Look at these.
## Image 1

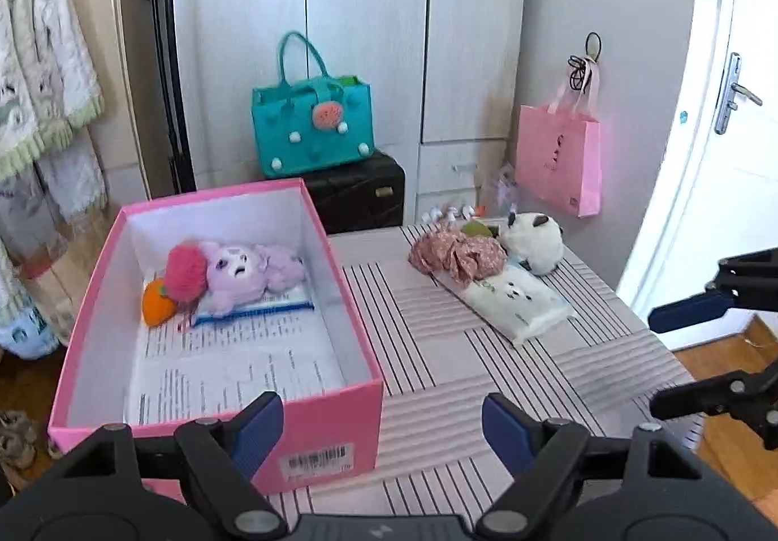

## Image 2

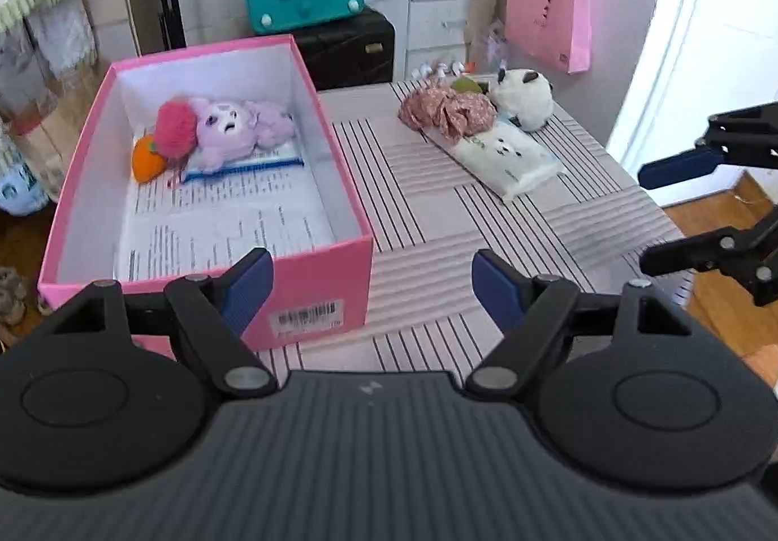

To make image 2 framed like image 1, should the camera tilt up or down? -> up
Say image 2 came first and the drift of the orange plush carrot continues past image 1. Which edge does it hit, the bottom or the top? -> the bottom
